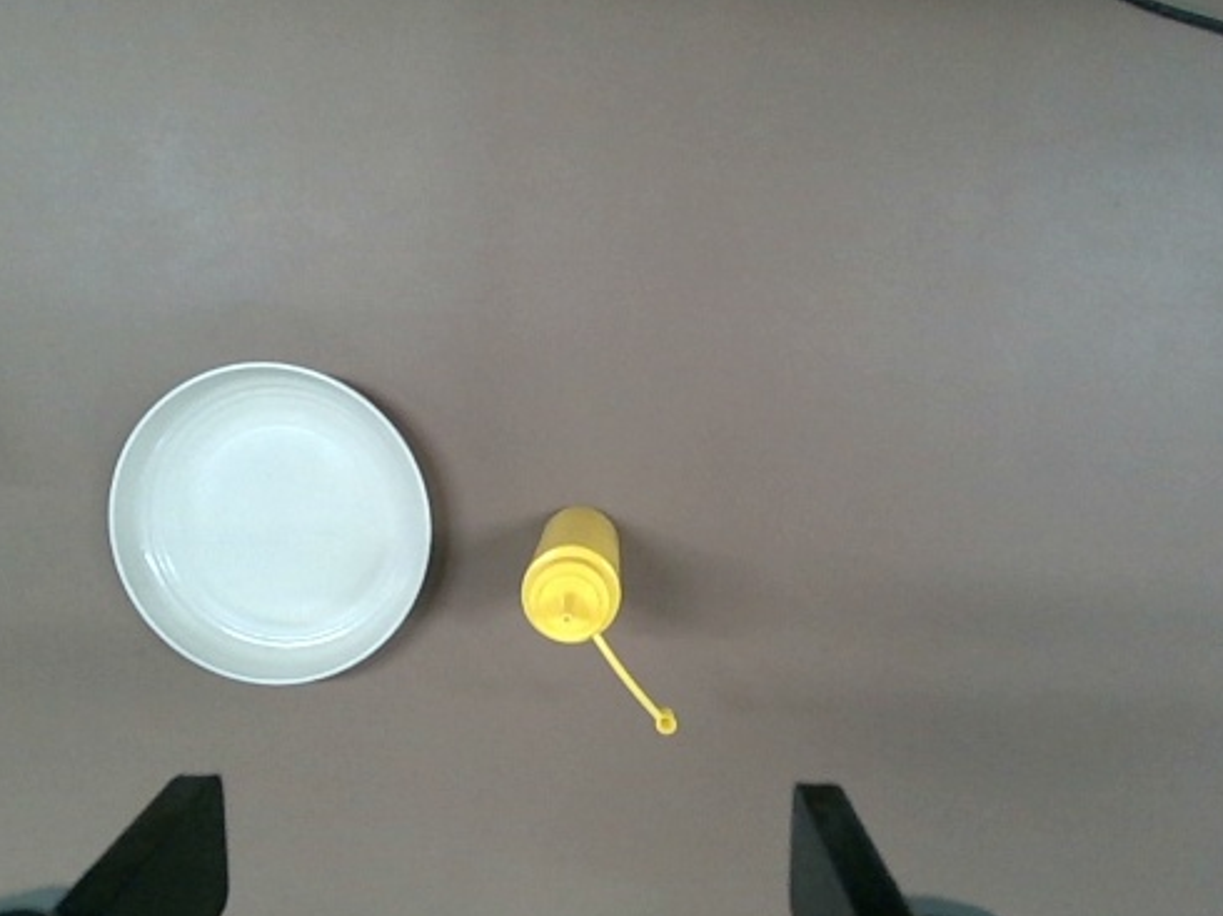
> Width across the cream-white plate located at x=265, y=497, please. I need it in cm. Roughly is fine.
20cm or so.
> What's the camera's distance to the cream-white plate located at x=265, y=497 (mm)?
Roughly 600mm from the viewpoint.
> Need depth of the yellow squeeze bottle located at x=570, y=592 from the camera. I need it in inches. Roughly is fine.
Maybe 18in.
